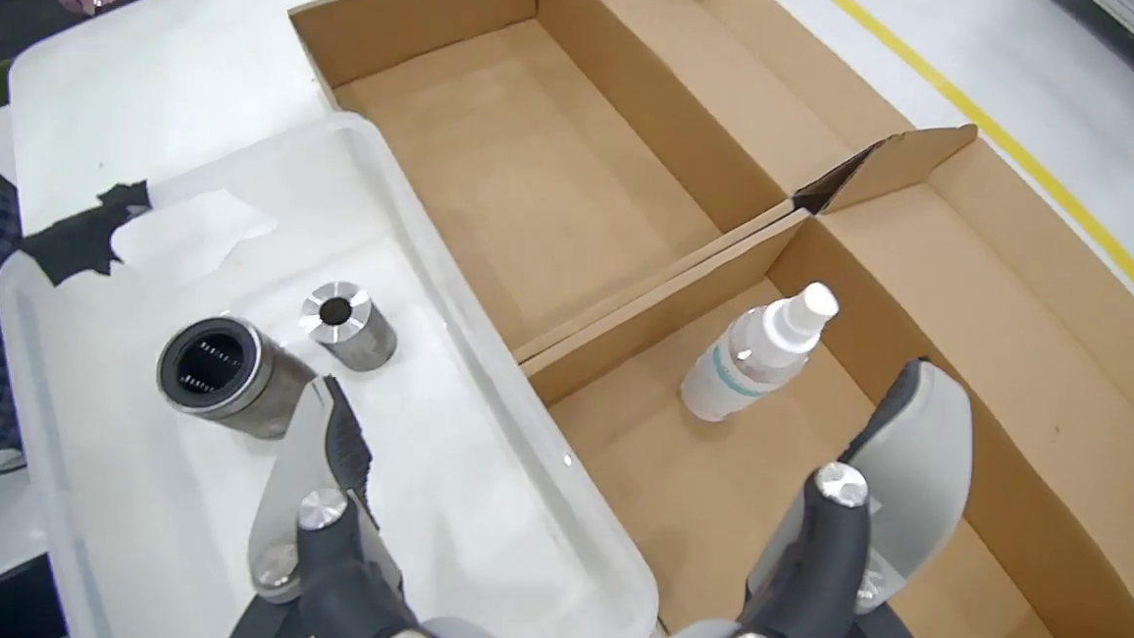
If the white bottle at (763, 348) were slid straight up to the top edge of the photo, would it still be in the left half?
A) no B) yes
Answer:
A
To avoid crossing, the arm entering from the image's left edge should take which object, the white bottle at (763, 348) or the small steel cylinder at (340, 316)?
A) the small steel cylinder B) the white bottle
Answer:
A
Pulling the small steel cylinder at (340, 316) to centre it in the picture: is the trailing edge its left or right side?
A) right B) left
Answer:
B
